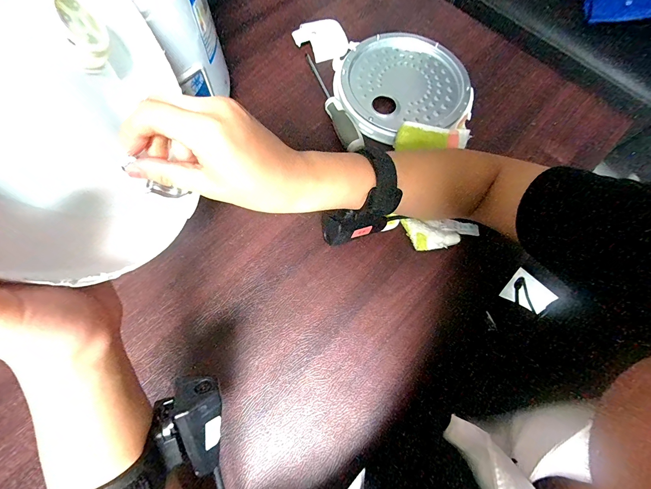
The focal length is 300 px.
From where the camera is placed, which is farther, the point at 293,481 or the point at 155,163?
the point at 293,481

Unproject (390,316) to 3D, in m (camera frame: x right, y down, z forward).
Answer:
(0.074, 0.082, 0.342)

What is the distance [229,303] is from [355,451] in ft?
0.655

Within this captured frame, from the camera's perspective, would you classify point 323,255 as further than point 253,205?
Yes

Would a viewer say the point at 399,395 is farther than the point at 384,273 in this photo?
No

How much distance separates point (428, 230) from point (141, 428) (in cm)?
31.7

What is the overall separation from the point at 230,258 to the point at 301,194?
162 mm

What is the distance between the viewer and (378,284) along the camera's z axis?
13.92 inches

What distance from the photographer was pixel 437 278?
354 millimetres

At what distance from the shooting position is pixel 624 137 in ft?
1.414

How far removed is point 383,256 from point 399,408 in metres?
0.164

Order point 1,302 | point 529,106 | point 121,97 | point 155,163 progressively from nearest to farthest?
point 1,302 < point 155,163 < point 121,97 < point 529,106

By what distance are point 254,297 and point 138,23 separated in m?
0.261

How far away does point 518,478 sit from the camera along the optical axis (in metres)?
0.159

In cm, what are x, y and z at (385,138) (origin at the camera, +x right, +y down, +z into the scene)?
(8.3, -14.5, 41.3)

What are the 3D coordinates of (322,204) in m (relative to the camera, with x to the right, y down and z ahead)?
(-0.003, -0.034, 0.252)

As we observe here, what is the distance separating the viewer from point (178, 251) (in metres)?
0.357

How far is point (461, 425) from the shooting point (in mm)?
222

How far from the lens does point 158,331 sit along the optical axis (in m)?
0.328

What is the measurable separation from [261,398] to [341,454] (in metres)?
0.095

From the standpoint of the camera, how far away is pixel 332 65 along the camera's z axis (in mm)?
464

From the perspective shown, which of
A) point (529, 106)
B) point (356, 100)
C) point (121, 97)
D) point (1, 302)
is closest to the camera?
point (1, 302)

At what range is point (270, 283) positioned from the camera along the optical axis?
349 mm
